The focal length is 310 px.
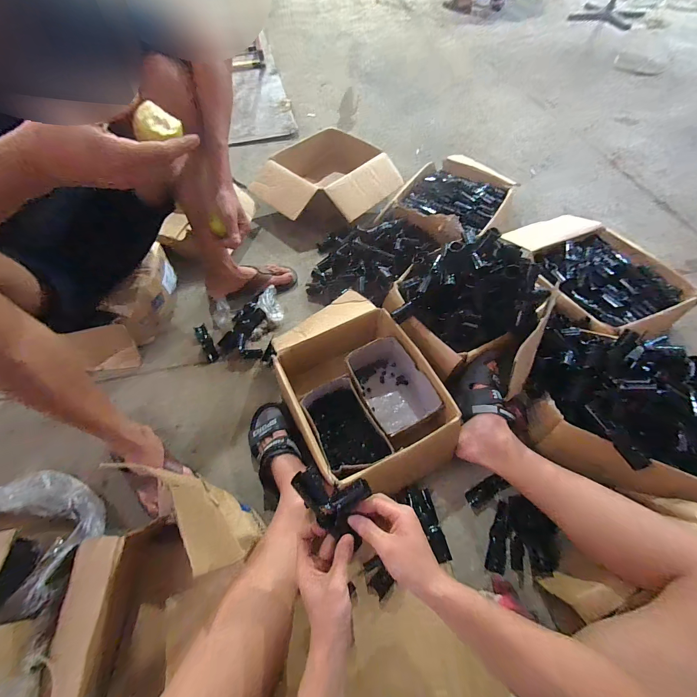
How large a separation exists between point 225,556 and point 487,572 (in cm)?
48.0

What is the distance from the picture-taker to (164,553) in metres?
0.581

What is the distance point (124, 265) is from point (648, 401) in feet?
3.856

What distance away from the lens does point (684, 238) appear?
42.22 inches

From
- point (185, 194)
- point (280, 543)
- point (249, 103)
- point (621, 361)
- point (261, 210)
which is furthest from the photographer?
point (249, 103)

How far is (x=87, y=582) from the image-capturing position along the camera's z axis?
520 millimetres

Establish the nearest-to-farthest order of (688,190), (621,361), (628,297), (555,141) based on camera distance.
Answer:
(621,361)
(628,297)
(688,190)
(555,141)

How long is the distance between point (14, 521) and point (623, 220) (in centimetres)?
194.6

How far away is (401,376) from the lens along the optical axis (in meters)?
0.799

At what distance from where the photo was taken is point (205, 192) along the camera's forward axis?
0.699 metres

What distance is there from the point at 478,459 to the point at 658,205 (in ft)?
4.137

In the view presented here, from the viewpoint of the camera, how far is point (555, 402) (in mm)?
650

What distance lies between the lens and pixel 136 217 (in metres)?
0.778

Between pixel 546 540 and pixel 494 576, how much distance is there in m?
0.122

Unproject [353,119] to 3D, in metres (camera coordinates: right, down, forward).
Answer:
(0.024, -1.205, 1.644)

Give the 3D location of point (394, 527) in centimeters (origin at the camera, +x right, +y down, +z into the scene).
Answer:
(6.1, 23.8, 41.4)

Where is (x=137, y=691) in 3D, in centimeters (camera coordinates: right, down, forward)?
(-32.0, 51.9, 47.0)

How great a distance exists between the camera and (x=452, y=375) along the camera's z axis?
70.7 centimetres

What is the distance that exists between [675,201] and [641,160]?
235 mm

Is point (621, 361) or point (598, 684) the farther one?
point (621, 361)

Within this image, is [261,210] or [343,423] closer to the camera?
[343,423]

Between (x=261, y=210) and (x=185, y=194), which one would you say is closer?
(x=185, y=194)

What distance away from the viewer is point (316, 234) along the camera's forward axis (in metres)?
1.127
